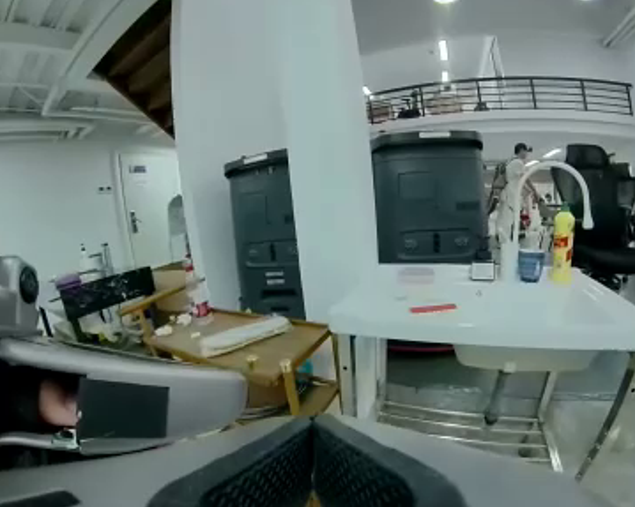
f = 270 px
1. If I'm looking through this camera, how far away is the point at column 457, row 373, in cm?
Roughly 102.0 cm
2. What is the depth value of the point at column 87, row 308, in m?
Roughly 1.015 m
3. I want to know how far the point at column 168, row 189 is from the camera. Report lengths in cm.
Roughly 417.7 cm
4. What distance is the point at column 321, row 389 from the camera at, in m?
Roughly 0.802 m
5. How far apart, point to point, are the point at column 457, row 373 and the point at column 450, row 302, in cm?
Roughly 57.8 cm
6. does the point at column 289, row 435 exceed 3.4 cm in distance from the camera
Yep
